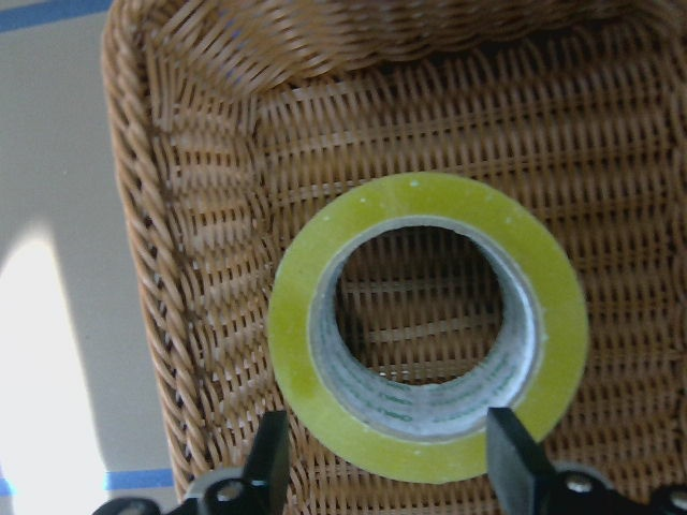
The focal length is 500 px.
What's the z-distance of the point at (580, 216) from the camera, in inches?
About 8.8 in.

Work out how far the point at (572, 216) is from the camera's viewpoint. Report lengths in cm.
About 22.5 cm.

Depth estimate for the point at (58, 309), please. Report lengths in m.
About 0.281 m.

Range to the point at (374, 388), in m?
About 0.228 m.

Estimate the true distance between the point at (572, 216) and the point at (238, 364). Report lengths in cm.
About 16.4 cm.

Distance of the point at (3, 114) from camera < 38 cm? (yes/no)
Yes.

